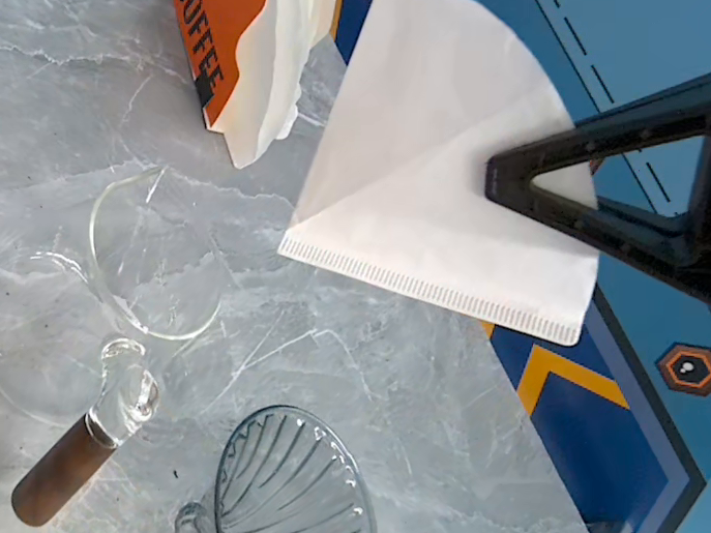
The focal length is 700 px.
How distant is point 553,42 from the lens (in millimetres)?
718

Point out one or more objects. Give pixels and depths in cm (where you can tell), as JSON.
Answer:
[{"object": "white coffee filter", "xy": [409, 138], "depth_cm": 29.1}, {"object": "small glass jug", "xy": [49, 331]}, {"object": "orange filter packet", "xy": [248, 8], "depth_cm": 50.1}, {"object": "brown handle", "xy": [59, 476], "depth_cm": 28.3}]

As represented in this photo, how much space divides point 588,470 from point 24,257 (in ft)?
2.041

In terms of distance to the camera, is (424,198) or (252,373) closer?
(424,198)

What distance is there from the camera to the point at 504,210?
0.297m

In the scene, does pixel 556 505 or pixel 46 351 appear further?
pixel 556 505

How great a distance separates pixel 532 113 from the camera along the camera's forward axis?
0.972ft

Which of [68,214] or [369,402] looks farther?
[369,402]

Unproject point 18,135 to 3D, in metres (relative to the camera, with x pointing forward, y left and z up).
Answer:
(0.397, 0.205, 0.079)

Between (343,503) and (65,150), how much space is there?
261 millimetres

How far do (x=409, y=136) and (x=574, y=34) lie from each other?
1.531 ft

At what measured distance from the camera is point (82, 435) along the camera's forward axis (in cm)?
28.0

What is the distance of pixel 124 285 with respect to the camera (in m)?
0.424

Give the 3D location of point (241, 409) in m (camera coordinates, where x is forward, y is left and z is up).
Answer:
(0.467, 0.075, -0.089)

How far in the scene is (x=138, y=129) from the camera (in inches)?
18.94

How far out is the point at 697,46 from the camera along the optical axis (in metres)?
0.677

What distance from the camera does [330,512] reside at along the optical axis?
1.302 feet

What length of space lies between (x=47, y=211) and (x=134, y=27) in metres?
0.183
